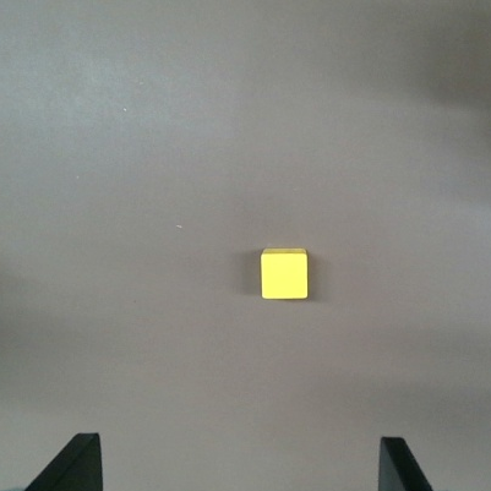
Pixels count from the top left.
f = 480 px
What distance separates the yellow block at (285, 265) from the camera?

516 millimetres

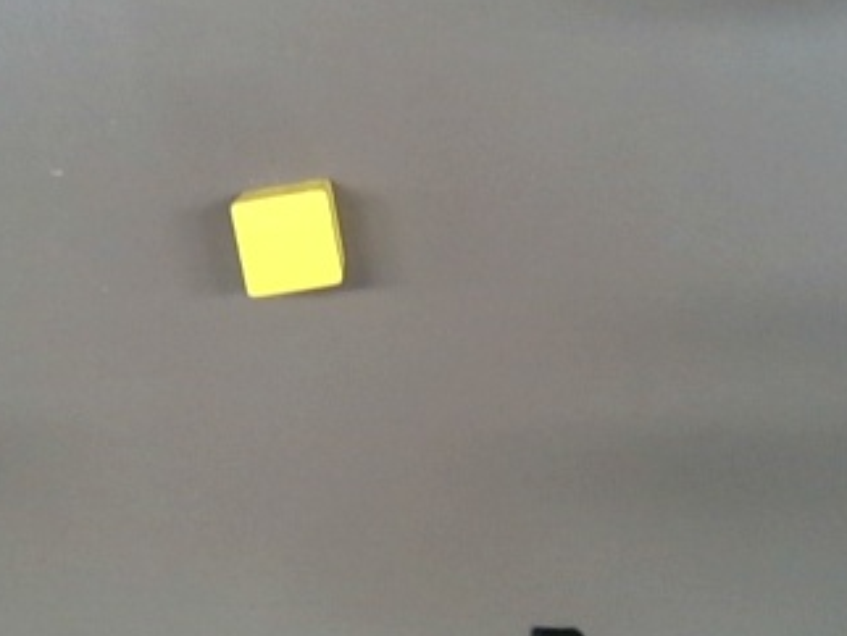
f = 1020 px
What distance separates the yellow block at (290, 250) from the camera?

517 millimetres

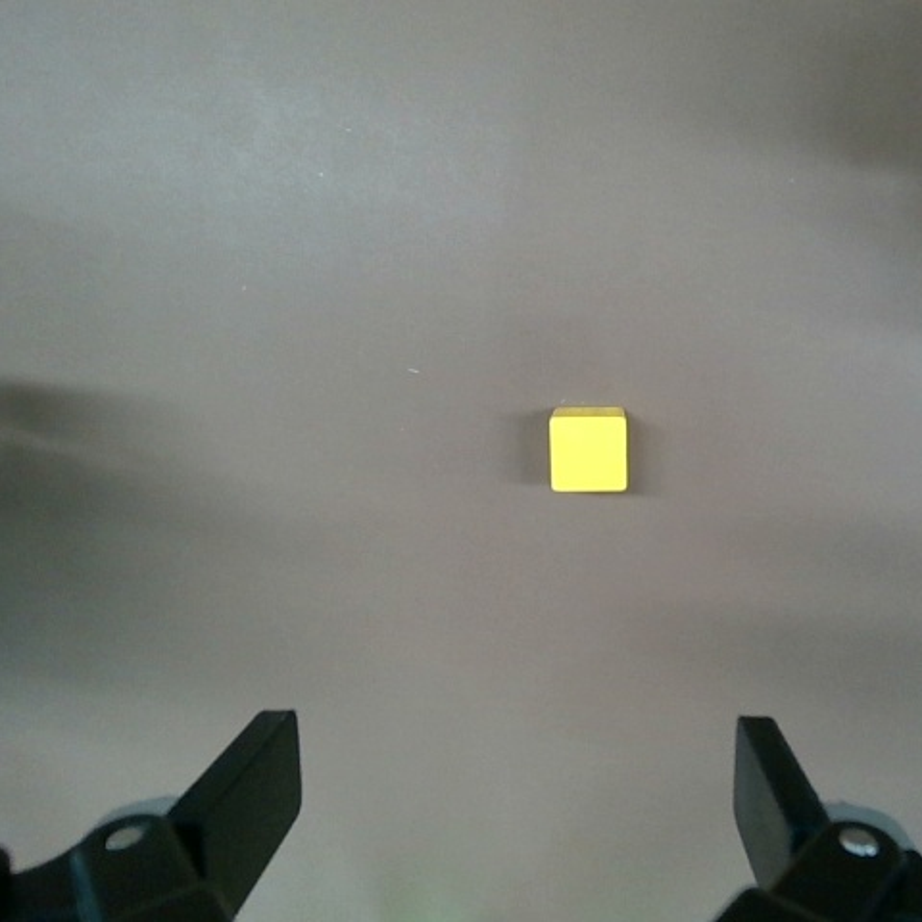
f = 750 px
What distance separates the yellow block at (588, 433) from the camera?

485 millimetres

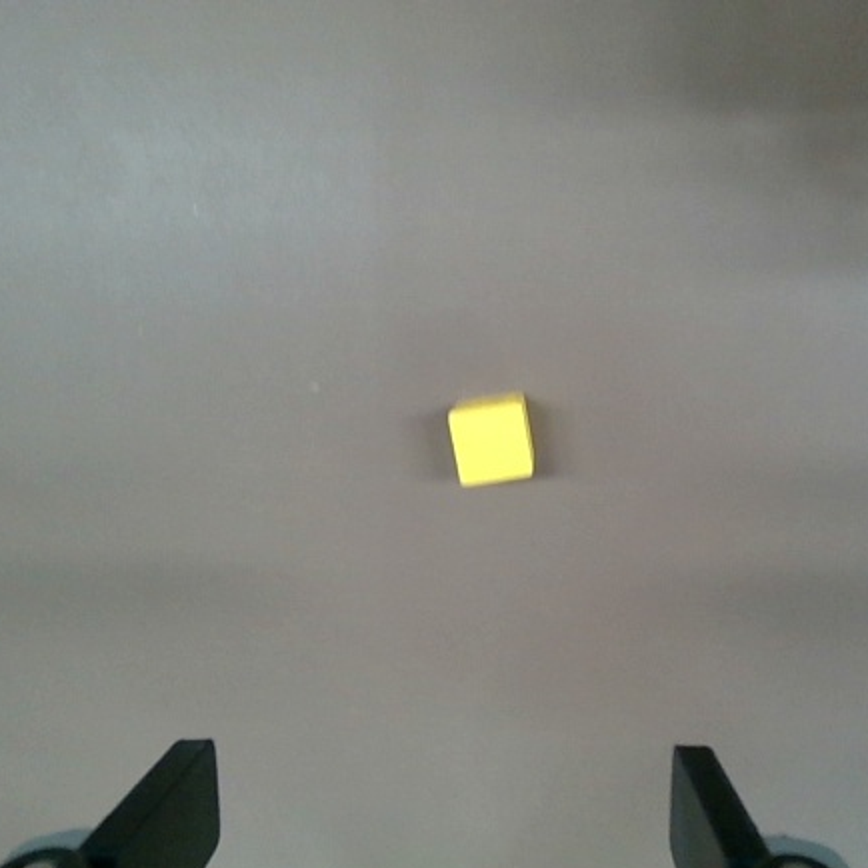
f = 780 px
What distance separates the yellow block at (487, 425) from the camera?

512 millimetres

